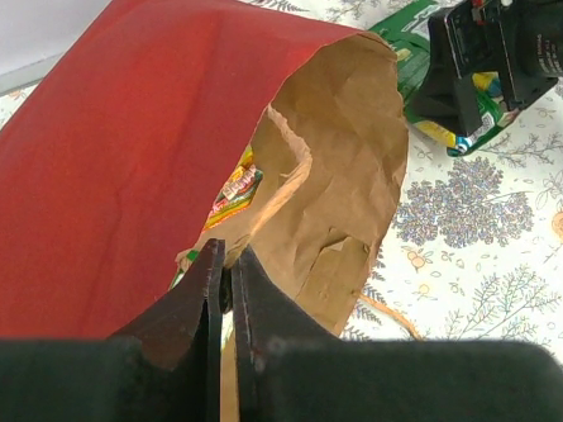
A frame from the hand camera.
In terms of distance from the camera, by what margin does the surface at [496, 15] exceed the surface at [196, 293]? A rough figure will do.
10 inches
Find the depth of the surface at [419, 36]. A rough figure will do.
19 inches
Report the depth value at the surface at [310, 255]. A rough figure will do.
17 inches
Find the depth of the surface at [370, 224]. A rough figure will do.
16 inches
